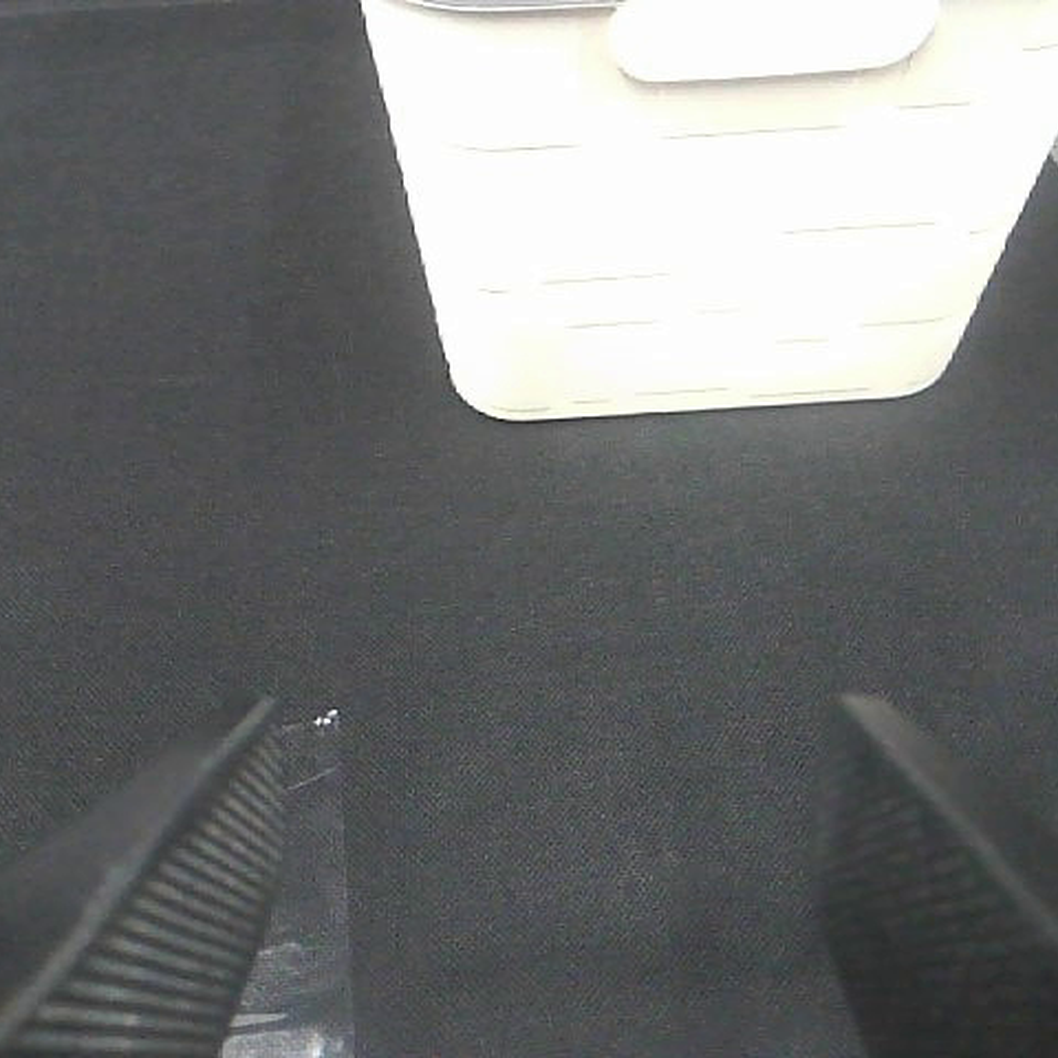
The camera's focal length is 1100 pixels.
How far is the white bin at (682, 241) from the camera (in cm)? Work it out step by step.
Physical size: about 20.7 cm
Opposite edges: (411, 209), (1021, 209)
Size in the image = 1021 - 411 = 610 px
Depth = focal length * physical size / size in the image = 1100 * 20.7 / 610 = 37.3 cm
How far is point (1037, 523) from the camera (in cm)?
42.2
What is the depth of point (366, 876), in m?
0.344
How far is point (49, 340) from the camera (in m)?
0.495
